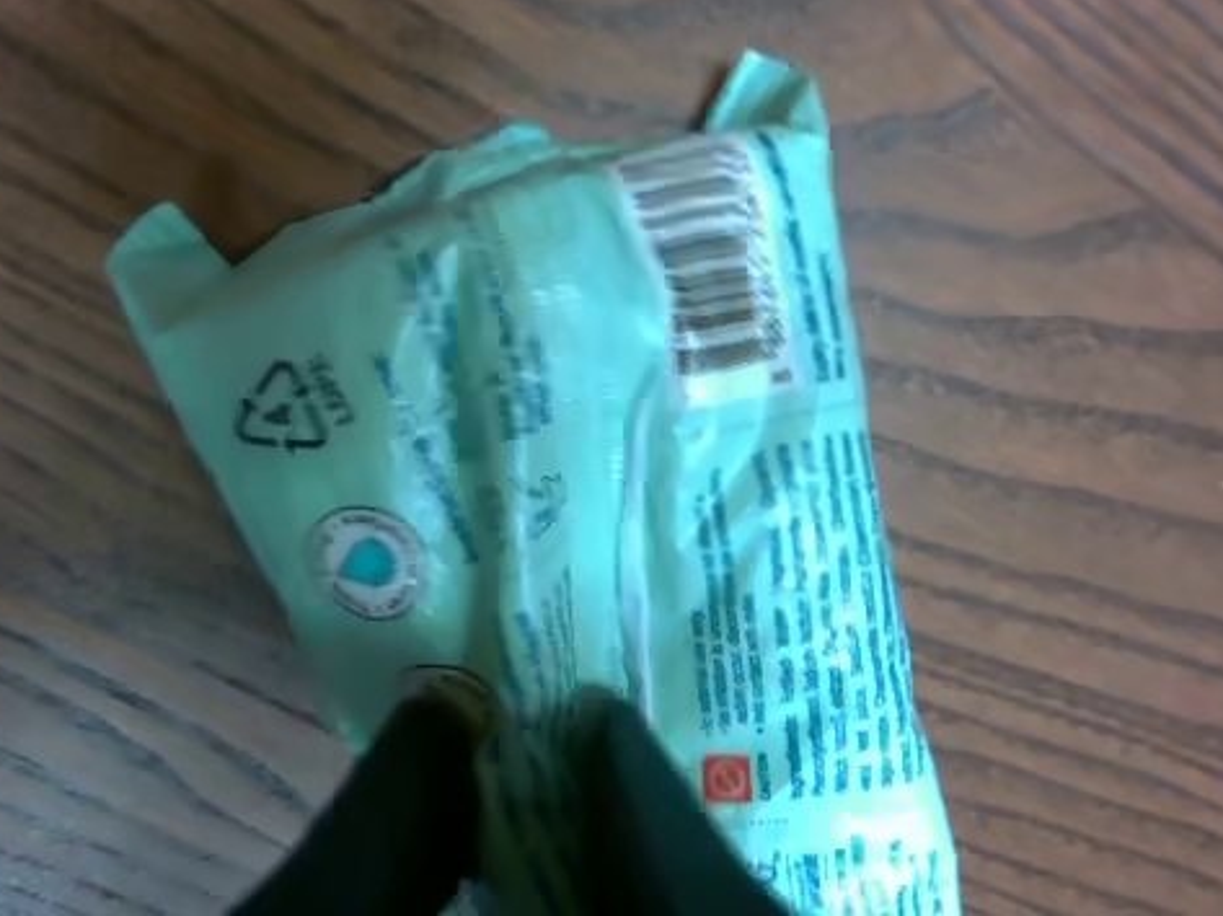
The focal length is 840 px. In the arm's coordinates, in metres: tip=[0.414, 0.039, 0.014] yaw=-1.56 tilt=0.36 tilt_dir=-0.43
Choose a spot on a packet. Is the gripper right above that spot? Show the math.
Packet: pixel (552, 477)
Where the gripper would land: (493, 749)
Offset right in the picture ≈ 0.003 m
Offset up in the picture ≈ 0.033 m
Picture right, in the arm's axes = (cos(yaw), sin(yaw)) = (cos(-1.56), sin(-1.56)) = (0.011, -1.000)
Picture up, in the arm's axes = (-sin(yaw), cos(yaw)) = (1.000, 0.011)
Move = offset right × picture right + offset up × picture up = 0.003 × (0.011, -1.000) + 0.033 × (1.000, 0.011) = (0.033, -0.003) m
Goal = tip + move = (0.414, 0.039) + (0.033, -0.003) = (0.447, 0.036) m
Length of the move = √(0.033² + (-0.003)²) = 0.033 m
Lined up (within 0.02 m)? 0.033 ≥ 0.02, so no
